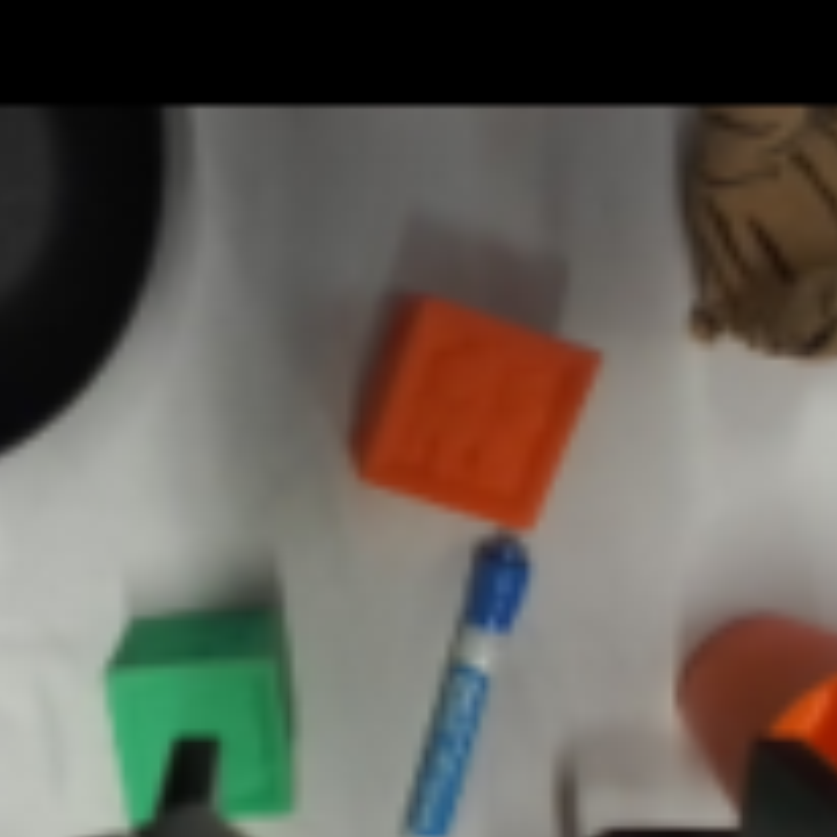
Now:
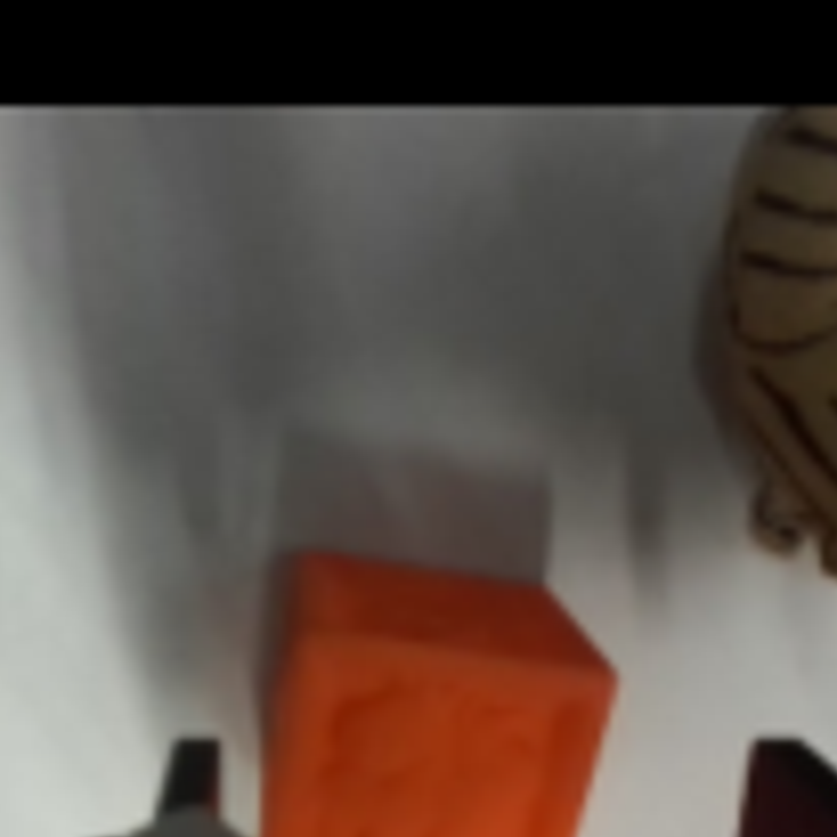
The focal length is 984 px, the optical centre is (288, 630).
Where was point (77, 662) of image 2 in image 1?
[242, 348]
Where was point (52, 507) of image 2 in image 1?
[248, 236]
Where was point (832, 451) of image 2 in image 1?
[744, 253]
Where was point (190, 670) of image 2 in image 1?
[316, 366]
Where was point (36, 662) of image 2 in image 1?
[215, 344]
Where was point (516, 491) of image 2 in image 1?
[547, 274]
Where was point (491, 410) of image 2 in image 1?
[541, 216]
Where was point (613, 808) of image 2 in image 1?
[575, 509]
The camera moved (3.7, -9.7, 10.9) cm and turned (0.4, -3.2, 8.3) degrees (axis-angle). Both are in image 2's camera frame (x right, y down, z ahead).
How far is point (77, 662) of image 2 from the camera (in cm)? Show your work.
In image 1: (242, 348)
Lens distortion: small
Corrected for the turn = (242, 348) rotated by (-0.4, 3.2, -8.3) degrees = (257, 362)
Disparity in y = 362 - 662 = -300 px
Pixels from centre = 362 - 630 = -268 px
Depth = (focal length * move down - pixels from centre * move ahead) / disparity = (984 * (-9.7) - (-268) * 10.9) / (-300) = (-9544.8 - (-2921.2)) / (-300) = -6623.6 / (-300) = 22.1 cm
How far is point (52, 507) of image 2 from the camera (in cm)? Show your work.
In image 1: (248, 236)
Lens distortion: small
Corrected for the turn = (248, 236) rotated by (-0.4, 3.2, -8.3) degrees = (247, 251)
Disparity in y = 251 - 507 = -256 px
Pixels from centre = 251 - 630 = -379 px
Depth = (focal length * move down - pixels from centre * move ahead) / disparity = (984 * (-9.7) - (-379) * 10.9) / (-256) = (-9544.8 - (-4131.1)) / (-256) = -5413.7 / (-256) = 21.1 cm
